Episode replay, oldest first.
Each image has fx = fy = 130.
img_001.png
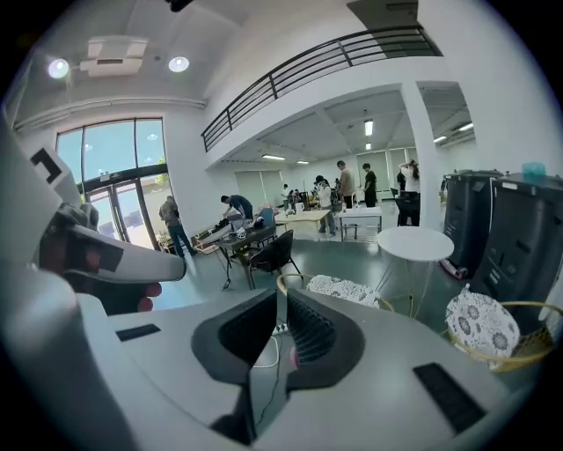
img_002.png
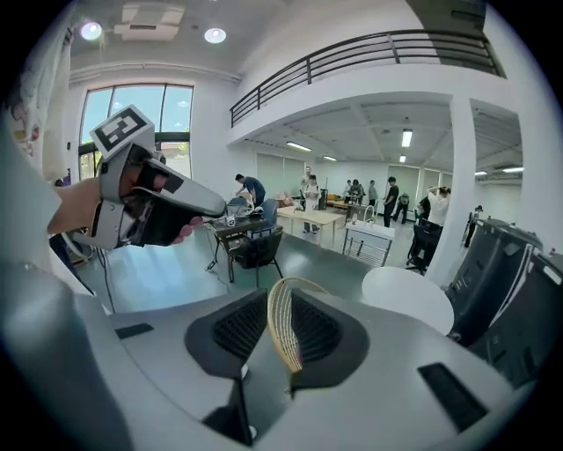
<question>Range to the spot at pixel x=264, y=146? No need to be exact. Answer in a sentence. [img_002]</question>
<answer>The depth of the spot at pixel x=264, y=146 is 506 centimeters.</answer>
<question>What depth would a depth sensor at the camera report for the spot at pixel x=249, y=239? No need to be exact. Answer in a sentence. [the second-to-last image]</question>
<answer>As far as I can tell, the spot at pixel x=249, y=239 is 147 centimeters from the camera.</answer>
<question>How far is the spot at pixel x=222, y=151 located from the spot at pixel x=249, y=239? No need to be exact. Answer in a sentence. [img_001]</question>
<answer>The distance from the spot at pixel x=222, y=151 to the spot at pixel x=249, y=239 is 325 centimeters.</answer>
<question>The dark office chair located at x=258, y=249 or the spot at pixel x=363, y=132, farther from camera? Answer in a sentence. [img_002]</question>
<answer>Between the dark office chair located at x=258, y=249 and the spot at pixel x=363, y=132, the one lying at greater depth is the spot at pixel x=363, y=132.</answer>
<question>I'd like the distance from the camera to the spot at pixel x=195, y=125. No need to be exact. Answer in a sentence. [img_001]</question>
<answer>Relative to the camera, the spot at pixel x=195, y=125 sits at a depth of 366 centimeters.</answer>
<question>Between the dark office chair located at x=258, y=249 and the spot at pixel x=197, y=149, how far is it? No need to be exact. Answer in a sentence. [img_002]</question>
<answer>Measured in 3D, the distance from the spot at pixel x=197, y=149 to the dark office chair located at x=258, y=249 is 443 centimeters.</answer>
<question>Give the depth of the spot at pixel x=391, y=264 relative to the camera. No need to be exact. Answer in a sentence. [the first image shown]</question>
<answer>The camera sees the spot at pixel x=391, y=264 at a depth of 141 centimeters.</answer>
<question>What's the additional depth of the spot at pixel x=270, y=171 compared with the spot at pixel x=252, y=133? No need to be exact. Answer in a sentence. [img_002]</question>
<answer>The range offset of the spot at pixel x=270, y=171 beyond the spot at pixel x=252, y=133 is 249 centimeters.</answer>
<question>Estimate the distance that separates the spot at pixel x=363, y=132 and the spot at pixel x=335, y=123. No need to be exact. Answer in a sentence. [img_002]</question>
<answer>The Euclidean distance from the spot at pixel x=363, y=132 to the spot at pixel x=335, y=123 measures 93 centimeters.</answer>
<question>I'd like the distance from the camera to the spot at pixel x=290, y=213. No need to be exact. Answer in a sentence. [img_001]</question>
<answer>Looking through the camera, the spot at pixel x=290, y=213 is about 312 centimeters away.</answer>
